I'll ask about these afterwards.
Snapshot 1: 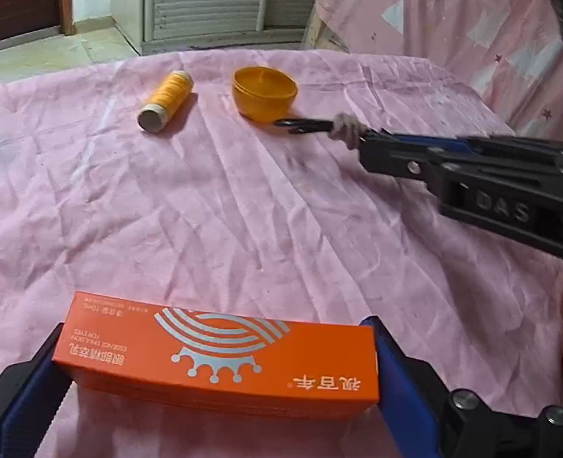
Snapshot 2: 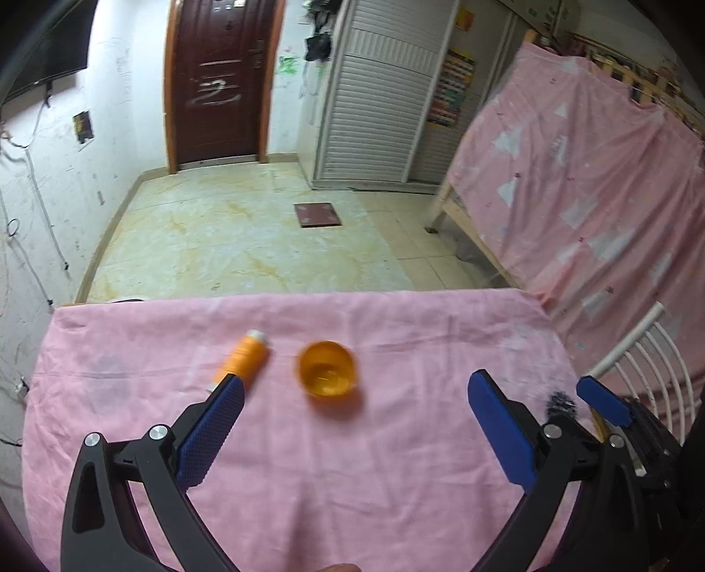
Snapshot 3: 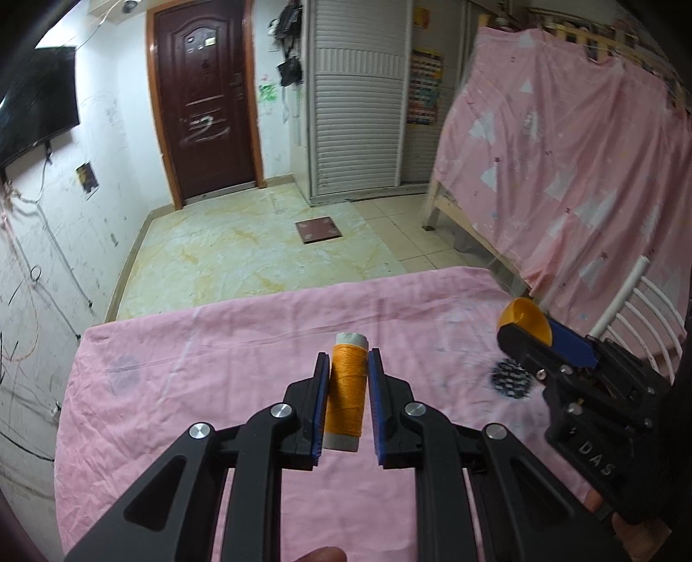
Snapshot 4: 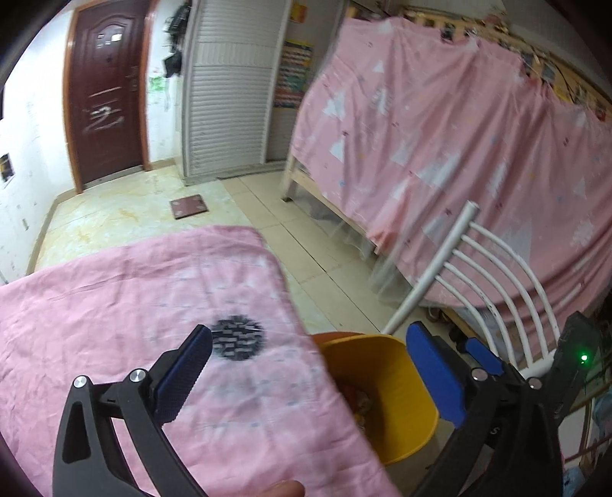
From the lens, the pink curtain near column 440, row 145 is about 33.8in away.
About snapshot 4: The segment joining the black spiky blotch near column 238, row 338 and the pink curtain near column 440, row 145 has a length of 43.9in.
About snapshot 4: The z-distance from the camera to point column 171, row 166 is 79.0in.
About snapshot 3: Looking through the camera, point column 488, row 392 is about 8.5in away.
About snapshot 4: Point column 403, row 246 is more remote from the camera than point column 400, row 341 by 28.4in.
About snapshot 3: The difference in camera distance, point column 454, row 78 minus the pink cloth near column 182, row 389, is 52.8in.
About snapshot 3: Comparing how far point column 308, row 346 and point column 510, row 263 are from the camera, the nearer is point column 308, row 346.
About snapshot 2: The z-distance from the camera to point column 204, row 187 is 66.6in.
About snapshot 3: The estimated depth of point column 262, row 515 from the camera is 1.6in.
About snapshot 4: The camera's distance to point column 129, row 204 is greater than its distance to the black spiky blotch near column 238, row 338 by 50.0in.
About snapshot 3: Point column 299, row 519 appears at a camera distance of 5.5in.
